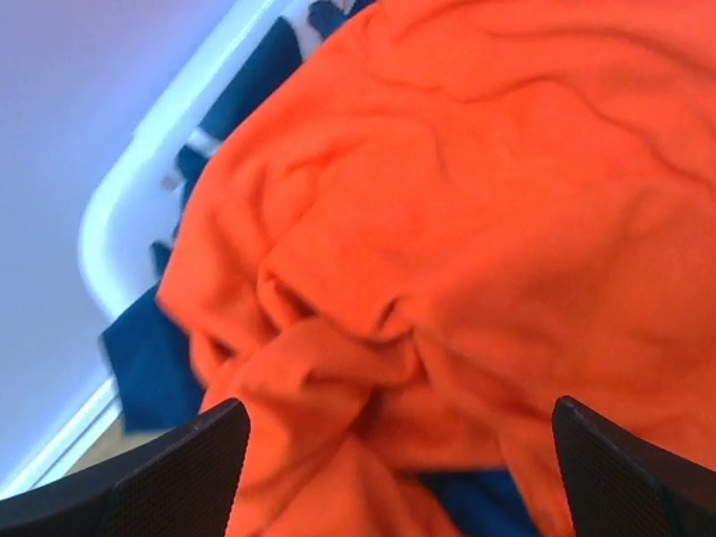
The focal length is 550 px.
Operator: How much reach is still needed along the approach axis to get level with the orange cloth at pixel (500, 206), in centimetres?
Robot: The orange cloth at pixel (500, 206): 9.5 cm.
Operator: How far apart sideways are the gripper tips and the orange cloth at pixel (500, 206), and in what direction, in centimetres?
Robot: 3.9 cm to the right, more or less.
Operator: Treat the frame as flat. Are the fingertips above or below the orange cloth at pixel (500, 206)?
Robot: In the frame, the fingertips are below the orange cloth at pixel (500, 206).
